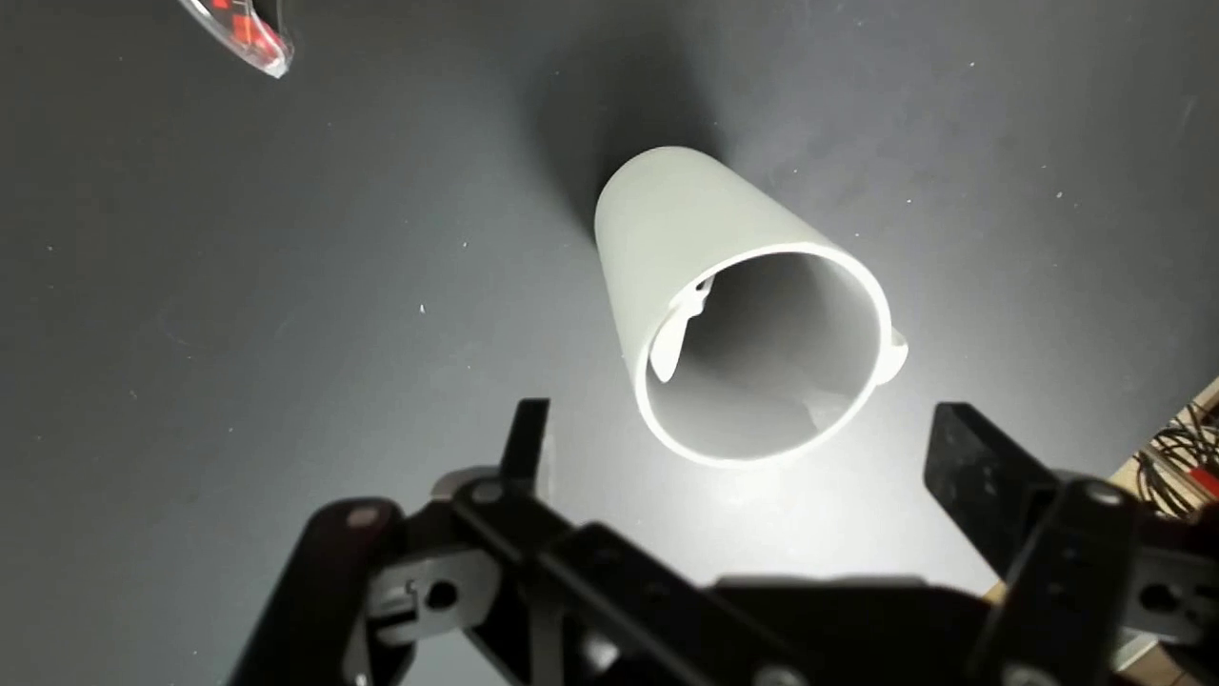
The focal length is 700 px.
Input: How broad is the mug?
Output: about 73 millimetres
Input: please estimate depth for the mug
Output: about 283 millimetres
